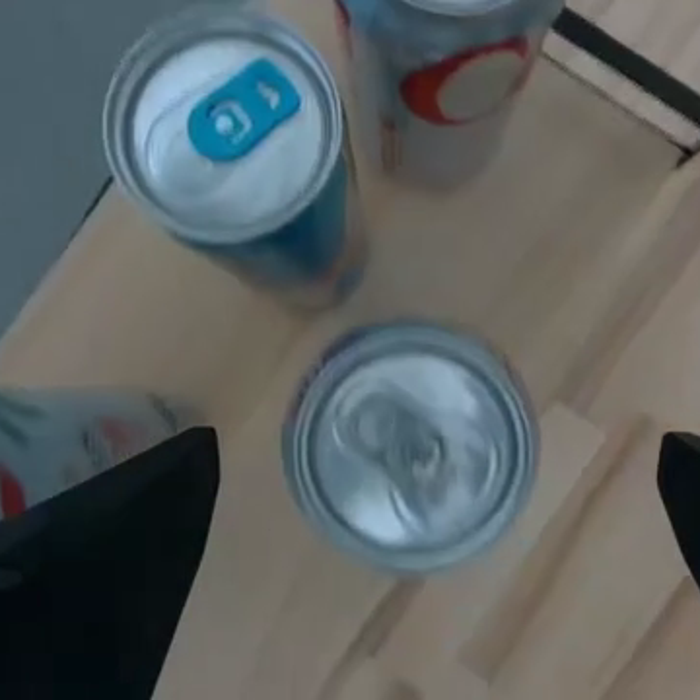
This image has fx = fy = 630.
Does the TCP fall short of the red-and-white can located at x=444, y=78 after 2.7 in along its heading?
yes

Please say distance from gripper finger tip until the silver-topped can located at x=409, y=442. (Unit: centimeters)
3.5 cm

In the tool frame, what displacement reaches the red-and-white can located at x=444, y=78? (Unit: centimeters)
0.2 cm right; 6.8 cm up; 8.7 cm forward

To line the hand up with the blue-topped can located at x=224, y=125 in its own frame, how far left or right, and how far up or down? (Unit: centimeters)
4.8 cm left; 5.6 cm up

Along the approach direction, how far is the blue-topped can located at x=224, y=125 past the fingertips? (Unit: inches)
1.8 in

